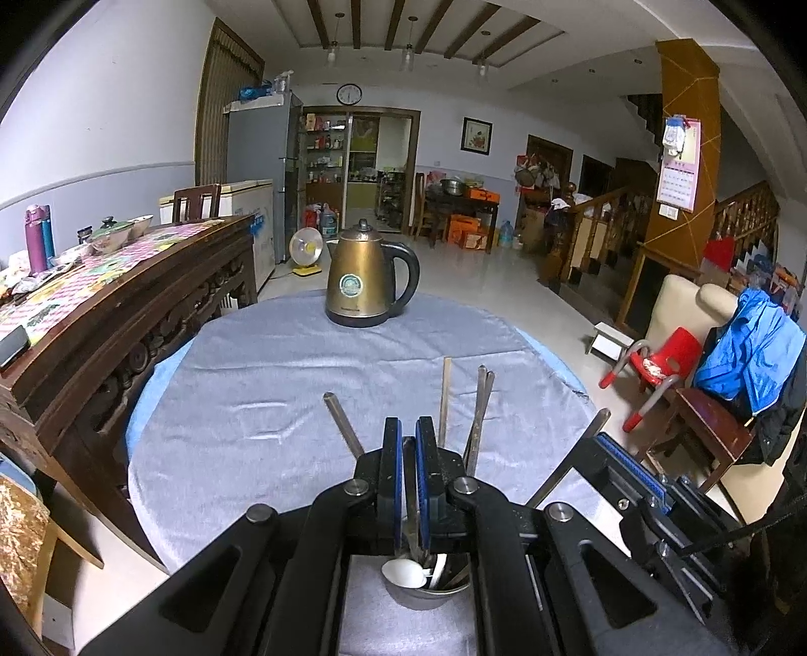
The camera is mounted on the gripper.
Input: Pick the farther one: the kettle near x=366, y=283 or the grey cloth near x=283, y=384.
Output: The kettle, I'd say.
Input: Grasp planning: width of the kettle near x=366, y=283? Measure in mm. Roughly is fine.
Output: Somewhere near 203 mm.
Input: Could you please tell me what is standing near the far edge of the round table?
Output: It is a gold-coloured kettle with a black handle and base.
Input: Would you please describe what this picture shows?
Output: A black gripper reaches over a round, cloth-covered table with a kettle and a container of utensils, in a home with a carved wooden side table, a fridge, chairs and a staircase.
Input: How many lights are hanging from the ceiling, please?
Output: Three lights.
